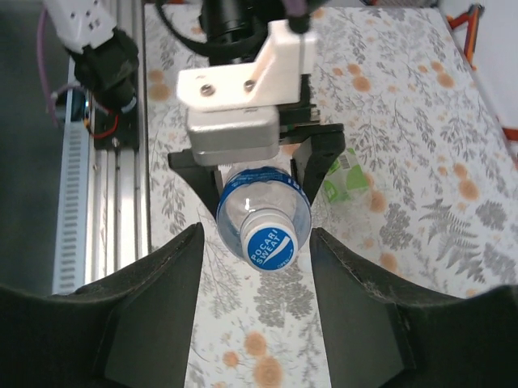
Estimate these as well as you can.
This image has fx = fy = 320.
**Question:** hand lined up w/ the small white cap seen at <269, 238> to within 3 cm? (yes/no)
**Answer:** yes

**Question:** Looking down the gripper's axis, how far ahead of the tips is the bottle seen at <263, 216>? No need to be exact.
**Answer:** around 2 cm

